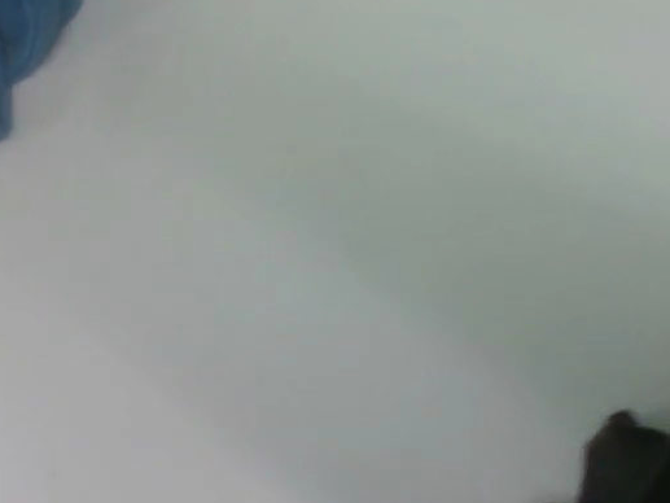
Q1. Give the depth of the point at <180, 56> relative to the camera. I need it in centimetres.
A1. 42.8 cm

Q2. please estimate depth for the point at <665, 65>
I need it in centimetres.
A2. 31.3 cm

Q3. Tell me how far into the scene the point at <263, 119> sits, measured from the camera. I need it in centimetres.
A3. 39.9 cm

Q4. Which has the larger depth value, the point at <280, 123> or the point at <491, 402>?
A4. The point at <280, 123>

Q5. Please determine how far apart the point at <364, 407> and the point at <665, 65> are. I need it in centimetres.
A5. 13.4 cm

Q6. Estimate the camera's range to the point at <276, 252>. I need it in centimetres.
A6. 38.7 cm

